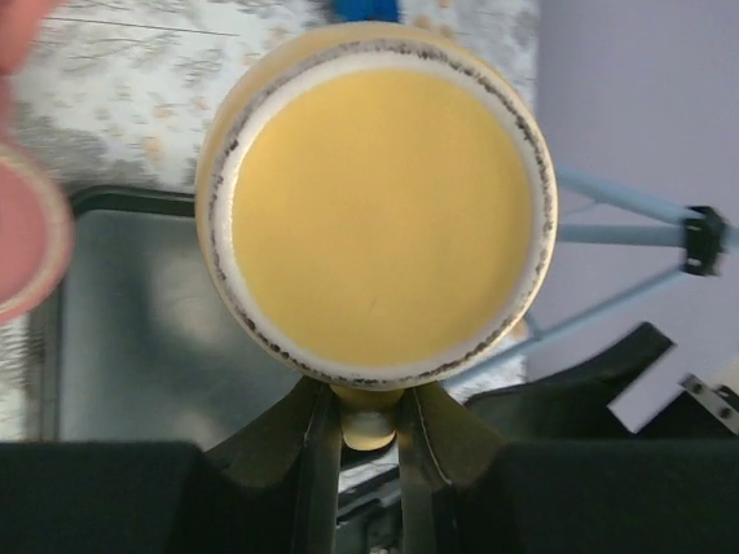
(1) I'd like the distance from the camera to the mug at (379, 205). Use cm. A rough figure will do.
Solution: roughly 9 cm
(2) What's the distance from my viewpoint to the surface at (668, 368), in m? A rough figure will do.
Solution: roughly 0.74 m
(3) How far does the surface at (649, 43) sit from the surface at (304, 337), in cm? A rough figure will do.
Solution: roughly 80 cm
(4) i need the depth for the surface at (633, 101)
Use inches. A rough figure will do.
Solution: roughly 29 in
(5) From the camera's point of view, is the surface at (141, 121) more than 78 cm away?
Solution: no
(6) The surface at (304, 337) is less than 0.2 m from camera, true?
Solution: yes
